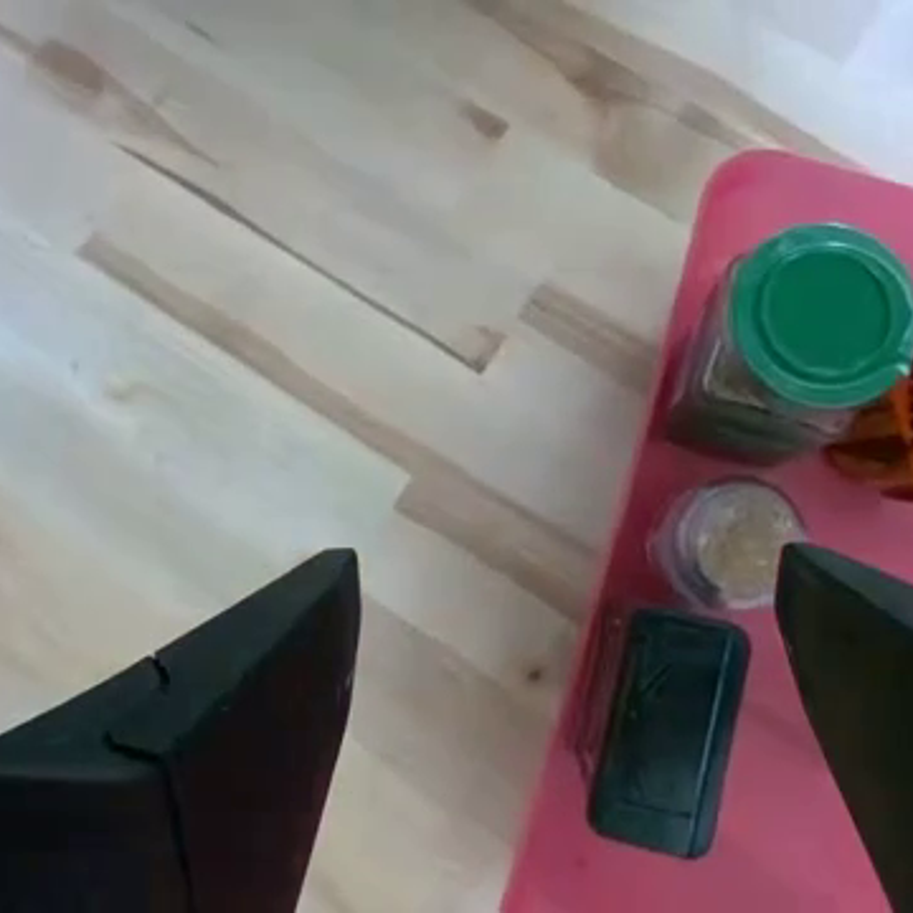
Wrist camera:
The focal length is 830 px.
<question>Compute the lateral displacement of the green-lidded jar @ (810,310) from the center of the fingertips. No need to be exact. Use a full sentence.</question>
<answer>Lining my fingers up with the green-lidded jar @ (810,310) takes a sideways move of 57 mm right.</answer>
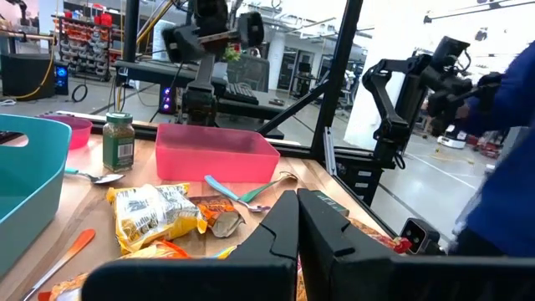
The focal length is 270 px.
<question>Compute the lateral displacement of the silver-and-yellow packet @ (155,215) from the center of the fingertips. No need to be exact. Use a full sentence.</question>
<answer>Lining my fingers up with the silver-and-yellow packet @ (155,215) takes a sideways move of 151 mm left.</answer>
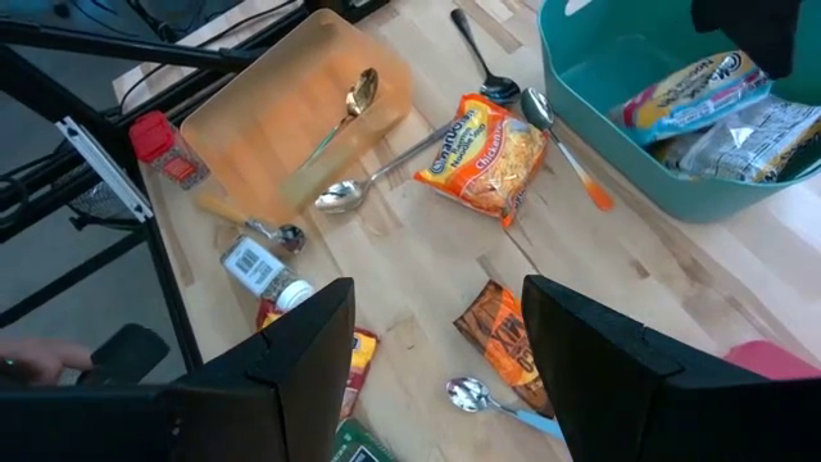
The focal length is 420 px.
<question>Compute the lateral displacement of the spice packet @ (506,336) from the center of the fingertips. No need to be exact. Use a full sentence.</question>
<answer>Lining my fingers up with the spice packet @ (506,336) takes a sideways move of 82 mm right.</answer>
